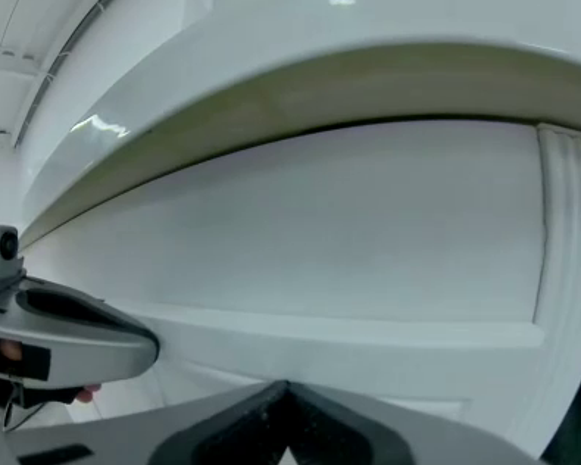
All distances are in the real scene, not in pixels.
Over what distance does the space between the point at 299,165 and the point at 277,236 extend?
33 millimetres

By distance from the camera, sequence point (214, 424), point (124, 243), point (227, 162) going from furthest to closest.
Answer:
point (124, 243) > point (227, 162) > point (214, 424)

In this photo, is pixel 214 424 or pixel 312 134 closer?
pixel 214 424

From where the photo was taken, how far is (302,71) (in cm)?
7.6

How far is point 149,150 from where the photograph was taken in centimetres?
9.9

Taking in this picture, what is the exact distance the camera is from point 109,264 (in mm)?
162

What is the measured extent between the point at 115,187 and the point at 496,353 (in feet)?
0.789

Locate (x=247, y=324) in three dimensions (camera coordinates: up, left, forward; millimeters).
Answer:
(-49, 23, 111)

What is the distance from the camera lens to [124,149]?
9.3cm

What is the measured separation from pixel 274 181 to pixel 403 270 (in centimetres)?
6.9

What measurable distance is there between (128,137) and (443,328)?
6.43 inches

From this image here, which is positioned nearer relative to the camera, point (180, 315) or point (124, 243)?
point (180, 315)

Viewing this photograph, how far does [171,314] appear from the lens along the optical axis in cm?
12.0

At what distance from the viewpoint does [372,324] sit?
86 millimetres

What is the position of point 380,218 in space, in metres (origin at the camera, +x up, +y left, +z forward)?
(0.006, -0.036, 0.087)

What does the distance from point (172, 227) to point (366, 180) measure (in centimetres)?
11.1

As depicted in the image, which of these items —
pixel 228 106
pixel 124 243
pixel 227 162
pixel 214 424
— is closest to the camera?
pixel 214 424

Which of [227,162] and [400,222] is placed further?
[227,162]

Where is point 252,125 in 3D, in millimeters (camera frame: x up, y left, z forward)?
(45, 16, 91)

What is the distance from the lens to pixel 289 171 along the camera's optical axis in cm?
10.0

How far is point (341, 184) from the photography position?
92mm

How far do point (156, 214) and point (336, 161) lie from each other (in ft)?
0.373

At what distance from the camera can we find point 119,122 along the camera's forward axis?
0.287 feet
